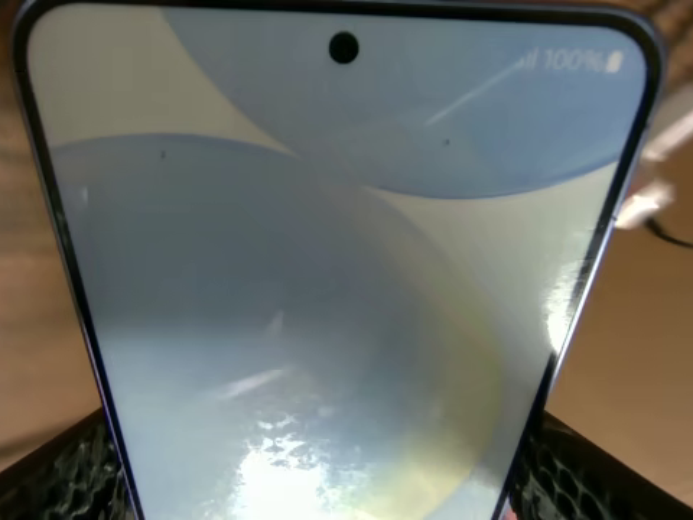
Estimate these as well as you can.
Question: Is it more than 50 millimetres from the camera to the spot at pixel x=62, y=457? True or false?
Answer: True

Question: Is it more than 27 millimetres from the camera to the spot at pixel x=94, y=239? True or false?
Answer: True

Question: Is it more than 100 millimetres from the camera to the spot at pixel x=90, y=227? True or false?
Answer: False

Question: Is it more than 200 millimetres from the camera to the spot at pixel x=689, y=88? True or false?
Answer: True

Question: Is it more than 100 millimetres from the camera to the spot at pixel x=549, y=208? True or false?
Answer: False

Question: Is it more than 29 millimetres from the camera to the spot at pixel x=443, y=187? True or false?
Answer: True

